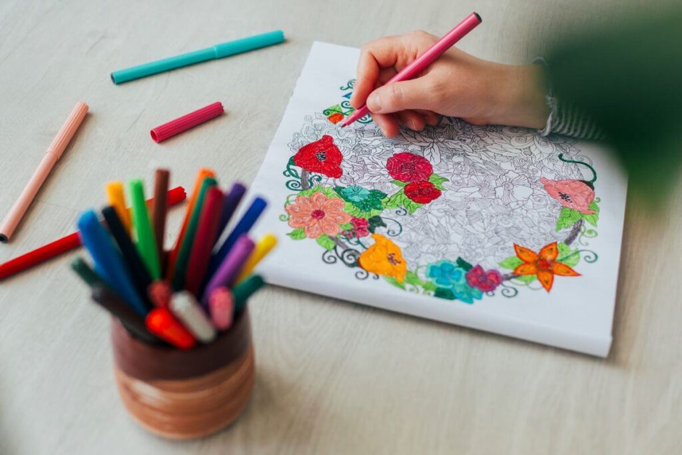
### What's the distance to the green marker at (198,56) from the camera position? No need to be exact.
roughly 85 cm

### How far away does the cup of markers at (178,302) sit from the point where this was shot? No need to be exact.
roughly 52 cm

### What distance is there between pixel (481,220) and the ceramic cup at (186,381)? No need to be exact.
roughly 26 cm

